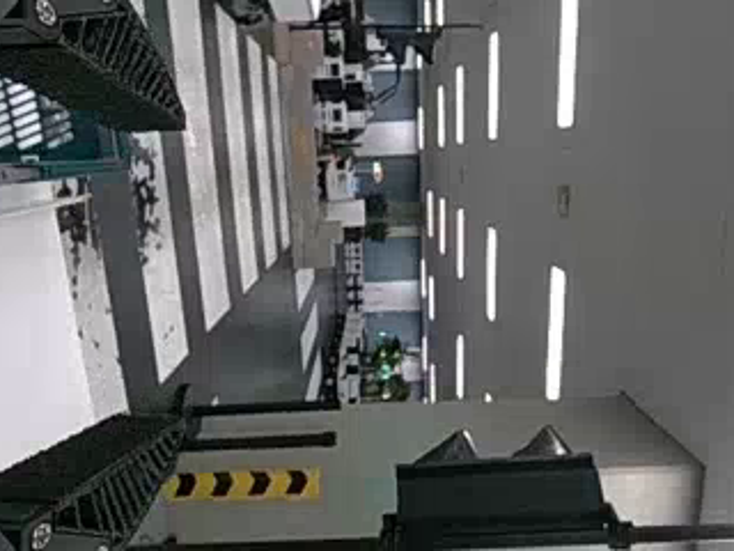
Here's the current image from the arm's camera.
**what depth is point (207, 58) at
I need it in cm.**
342 centimetres.

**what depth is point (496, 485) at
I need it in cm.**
173 centimetres.

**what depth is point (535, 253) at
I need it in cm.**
481 centimetres.

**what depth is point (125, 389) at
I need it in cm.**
218 centimetres.

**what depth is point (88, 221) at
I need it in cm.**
195 centimetres.

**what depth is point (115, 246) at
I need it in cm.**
215 centimetres.

